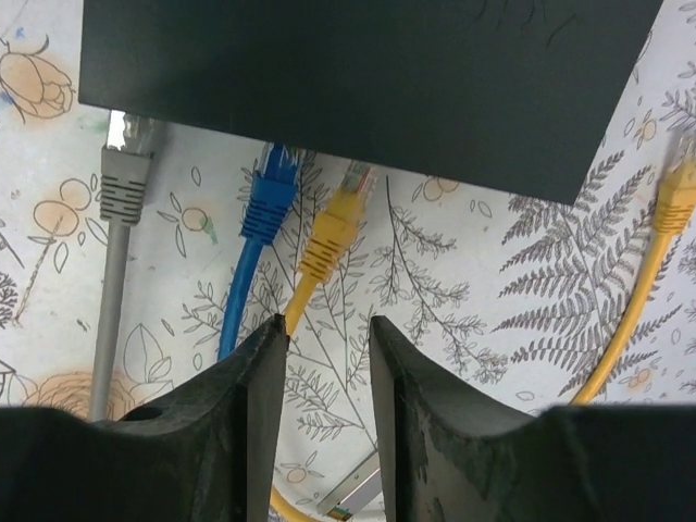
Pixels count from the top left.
Looking at the point at 135,183 and the point at 337,276, what sits nearer the lens is the point at 135,183.
The distance between the camera and the point at 470,272 comes out to 20.0 cm.
Along the depth axis, the point at 111,35 lies beyond the point at 44,445 by 8.0 cm.
Going straight from the point at 573,91 to the point at 470,272 covers 7.9 cm.
